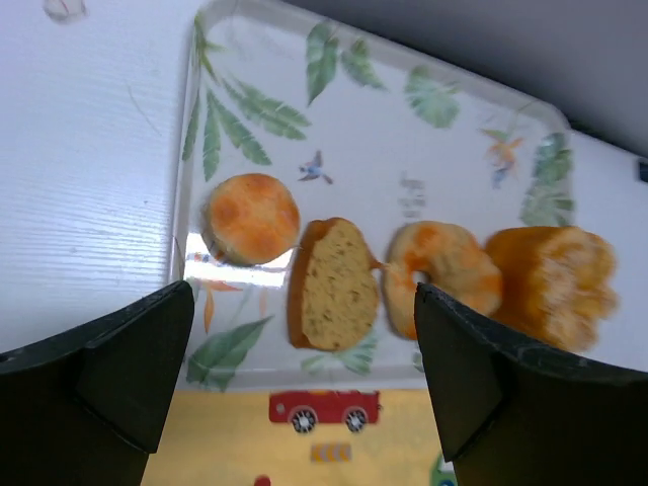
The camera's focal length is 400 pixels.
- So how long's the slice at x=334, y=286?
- 0.102 m
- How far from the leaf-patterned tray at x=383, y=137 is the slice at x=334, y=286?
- 0.155 m
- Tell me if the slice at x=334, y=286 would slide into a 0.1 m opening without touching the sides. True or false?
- true
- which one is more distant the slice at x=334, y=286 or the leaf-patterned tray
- the leaf-patterned tray
